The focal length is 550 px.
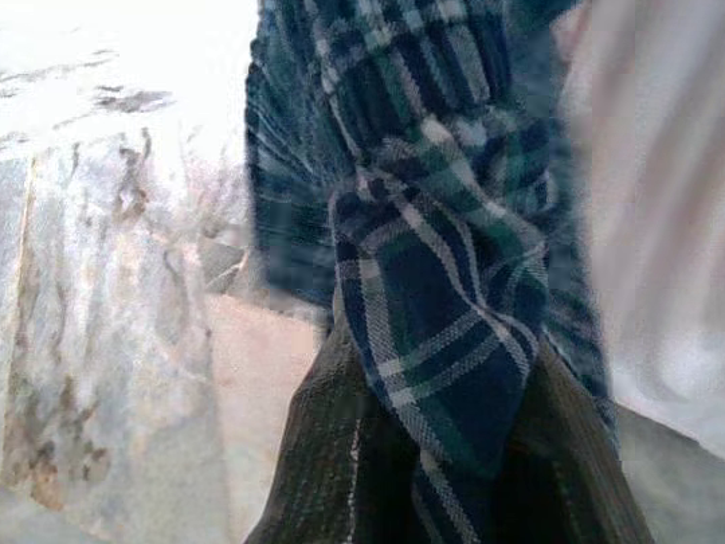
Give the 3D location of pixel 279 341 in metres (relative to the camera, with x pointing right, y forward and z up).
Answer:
(-0.131, 0.875, -0.111)

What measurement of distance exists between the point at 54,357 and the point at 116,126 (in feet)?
1.686

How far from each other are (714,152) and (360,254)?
47.2 centimetres

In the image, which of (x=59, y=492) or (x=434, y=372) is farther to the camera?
(x=59, y=492)

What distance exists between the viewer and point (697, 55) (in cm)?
39.8

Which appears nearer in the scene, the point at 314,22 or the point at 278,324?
the point at 314,22

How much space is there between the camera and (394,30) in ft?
0.250

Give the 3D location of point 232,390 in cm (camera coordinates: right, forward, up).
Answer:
(-19.6, 83.5, -17.9)

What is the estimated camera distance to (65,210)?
3.363 feet

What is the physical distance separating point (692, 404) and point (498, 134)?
672 millimetres

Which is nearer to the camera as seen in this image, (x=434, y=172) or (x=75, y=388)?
(x=434, y=172)

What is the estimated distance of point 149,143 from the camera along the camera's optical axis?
111.3cm

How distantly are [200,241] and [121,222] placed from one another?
15.9 centimetres

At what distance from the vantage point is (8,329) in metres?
0.898

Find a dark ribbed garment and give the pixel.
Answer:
(336, 482)

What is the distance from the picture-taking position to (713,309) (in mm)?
514

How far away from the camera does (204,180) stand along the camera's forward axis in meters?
1.054

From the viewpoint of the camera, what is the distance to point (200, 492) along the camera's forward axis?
0.762 metres
